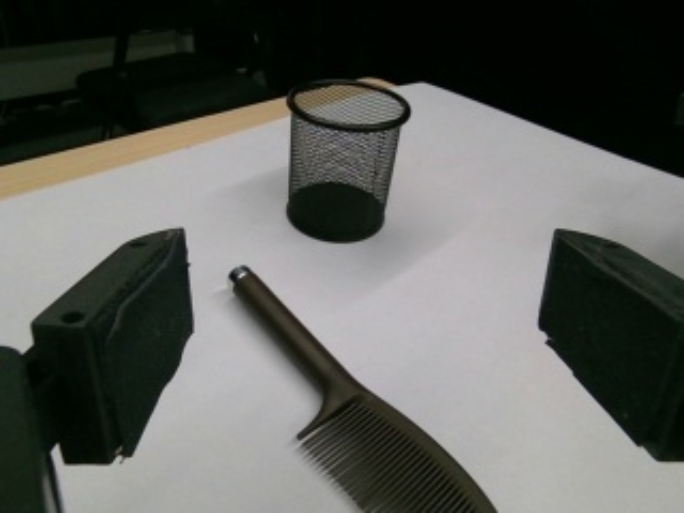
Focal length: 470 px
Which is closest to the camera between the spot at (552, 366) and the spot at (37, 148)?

the spot at (552, 366)

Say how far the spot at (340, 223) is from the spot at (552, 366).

18 centimetres

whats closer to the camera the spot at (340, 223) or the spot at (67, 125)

the spot at (340, 223)

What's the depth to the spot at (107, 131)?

114 centimetres

